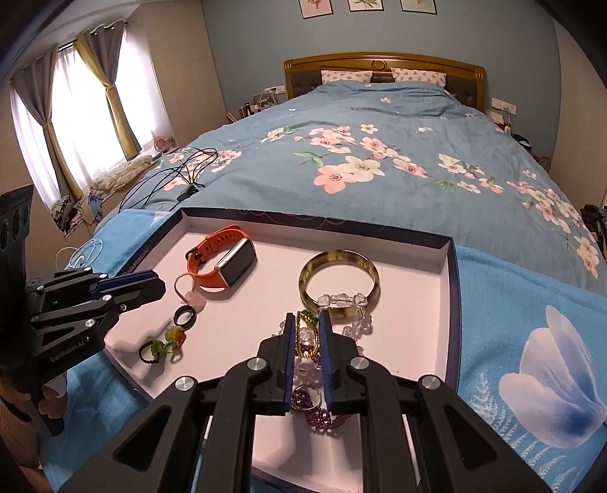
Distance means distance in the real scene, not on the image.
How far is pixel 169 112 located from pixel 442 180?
2458mm

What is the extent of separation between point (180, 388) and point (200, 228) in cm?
23.5

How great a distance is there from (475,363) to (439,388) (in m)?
0.091

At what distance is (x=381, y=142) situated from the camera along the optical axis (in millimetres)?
600

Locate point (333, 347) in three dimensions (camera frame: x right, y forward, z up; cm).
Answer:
(1.2, 9.1, -3.5)

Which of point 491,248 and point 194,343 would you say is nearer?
point 194,343

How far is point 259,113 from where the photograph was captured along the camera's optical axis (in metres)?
1.313

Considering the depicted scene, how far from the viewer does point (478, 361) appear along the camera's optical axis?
4.49 inches

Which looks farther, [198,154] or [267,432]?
[198,154]

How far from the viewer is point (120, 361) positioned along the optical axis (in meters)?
0.151

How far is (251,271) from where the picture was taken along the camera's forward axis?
205 mm

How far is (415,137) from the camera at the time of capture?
666 mm

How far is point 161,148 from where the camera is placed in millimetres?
1920

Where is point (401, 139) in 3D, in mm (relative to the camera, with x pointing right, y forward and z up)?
(315, 638, 403)

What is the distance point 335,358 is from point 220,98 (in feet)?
10.040

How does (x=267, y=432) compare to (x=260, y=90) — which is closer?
(x=267, y=432)

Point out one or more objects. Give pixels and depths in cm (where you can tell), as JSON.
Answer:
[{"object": "orange smartwatch", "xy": [224, 261], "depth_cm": 18.3}, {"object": "shallow white box lid", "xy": [417, 303], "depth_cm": 15.7}, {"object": "tortoiseshell bangle", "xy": [337, 281]}, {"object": "light blue towel", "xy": [531, 322]}, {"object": "purple bead bracelet", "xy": [322, 413]}, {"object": "black ring", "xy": [185, 315]}]

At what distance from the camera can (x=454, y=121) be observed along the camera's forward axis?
858 mm
